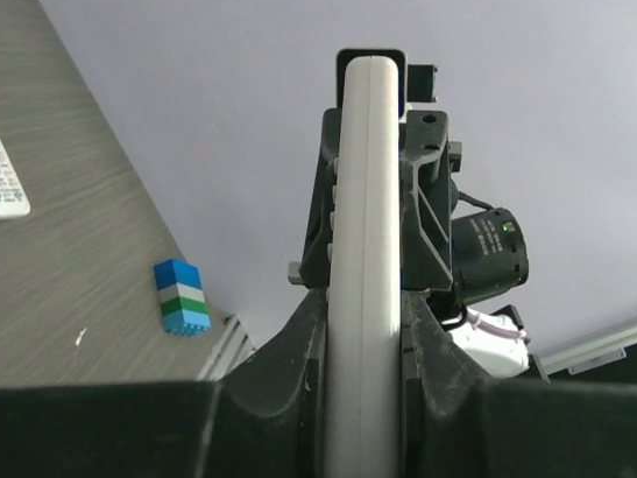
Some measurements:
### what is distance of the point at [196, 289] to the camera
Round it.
The camera is 30 inches from the point at [196, 289].

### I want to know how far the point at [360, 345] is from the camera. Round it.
The point at [360, 345] sits about 4 inches away.

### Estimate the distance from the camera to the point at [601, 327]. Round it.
I'd say 33 inches.

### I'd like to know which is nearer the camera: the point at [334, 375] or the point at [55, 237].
It looks like the point at [334, 375] is nearer.

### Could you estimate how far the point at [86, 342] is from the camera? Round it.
Close to 23 inches.

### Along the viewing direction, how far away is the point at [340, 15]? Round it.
29 inches from the camera.

